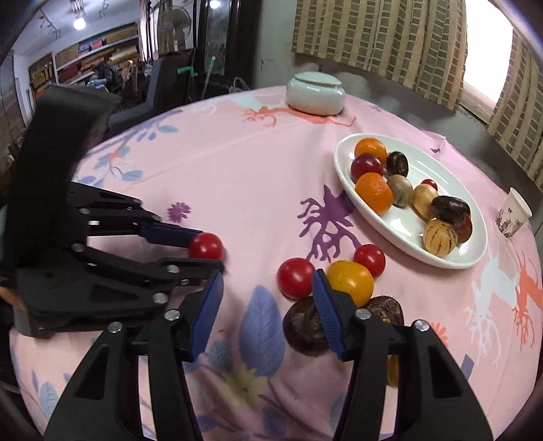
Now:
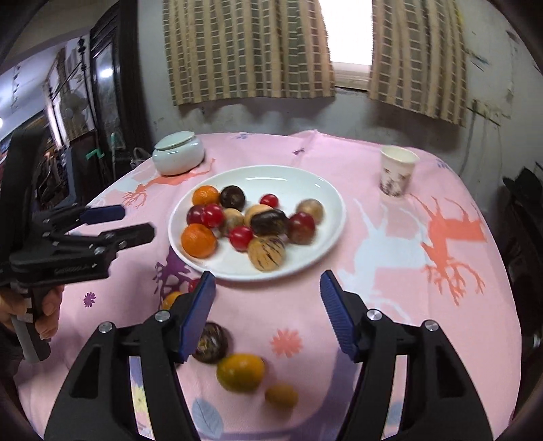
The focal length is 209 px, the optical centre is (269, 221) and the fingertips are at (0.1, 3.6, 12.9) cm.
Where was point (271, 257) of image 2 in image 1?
[450, 245]
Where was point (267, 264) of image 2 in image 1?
[444, 251]
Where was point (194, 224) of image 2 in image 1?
[377, 175]
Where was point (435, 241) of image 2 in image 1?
[521, 290]
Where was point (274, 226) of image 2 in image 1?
[458, 216]
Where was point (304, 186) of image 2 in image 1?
[450, 186]
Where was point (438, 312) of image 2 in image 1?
[513, 348]
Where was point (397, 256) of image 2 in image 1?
[502, 289]
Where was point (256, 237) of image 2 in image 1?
[436, 219]
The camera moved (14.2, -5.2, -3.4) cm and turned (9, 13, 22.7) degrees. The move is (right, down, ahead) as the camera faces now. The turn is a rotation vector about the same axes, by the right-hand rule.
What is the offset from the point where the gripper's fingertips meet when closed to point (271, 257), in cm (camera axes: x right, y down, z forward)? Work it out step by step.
Match in image 1: (450, 245)
Lens distortion: too large to triangulate
Depth by eye: about 21.8 cm
Right of the camera = (x - centre x) * depth / focal length = (271 - 269) * 21.8 / 209 = 0.2 cm
Down from the camera = (y - centre y) * depth / focal length = (257 - 221) * 21.8 / 209 = 3.8 cm
Offset = (right, down, depth) - fingertips = (0.2, 3.8, 21.8) - (0.1, 3.6, 12.9) = (0.1, 0.2, 8.9) cm
Would the fingertips close on that exact spot? no
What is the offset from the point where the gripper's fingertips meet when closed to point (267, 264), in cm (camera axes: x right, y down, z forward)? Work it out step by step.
Match in image 1: (444, 251)
Lens distortion: too large to triangulate
Depth by eye: about 22.0 cm
Right of the camera = (x - centre x) * depth / focal length = (267 - 269) * 22.0 / 209 = -0.2 cm
Down from the camera = (y - centre y) * depth / focal length = (264 - 221) * 22.0 / 209 = 4.5 cm
Offset = (right, down, depth) - fingertips = (-0.2, 4.5, 22.0) - (0.1, 3.6, 12.9) = (-0.3, 0.9, 9.1) cm
Would the fingertips close on that exact spot? no
